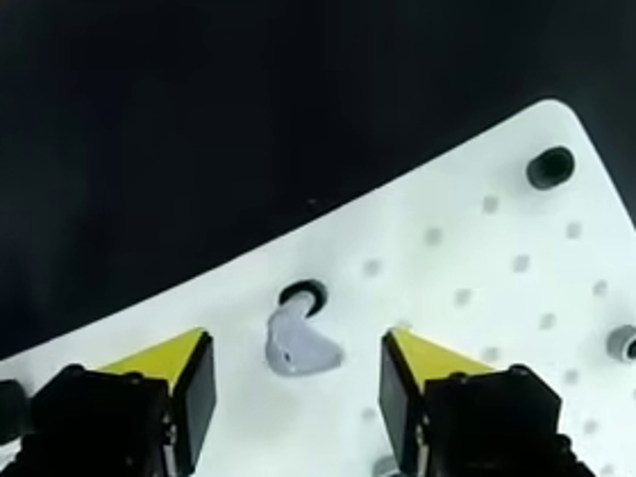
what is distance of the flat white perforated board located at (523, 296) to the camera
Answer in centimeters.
13 cm.

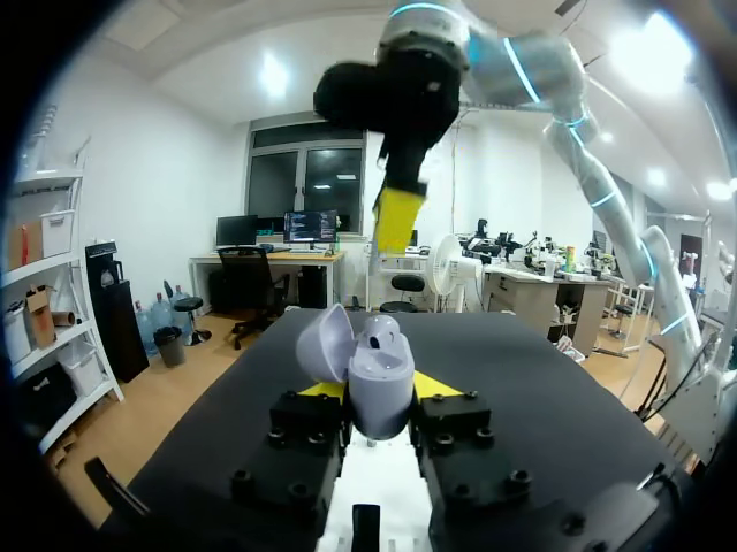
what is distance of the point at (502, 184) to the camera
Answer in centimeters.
251 cm.

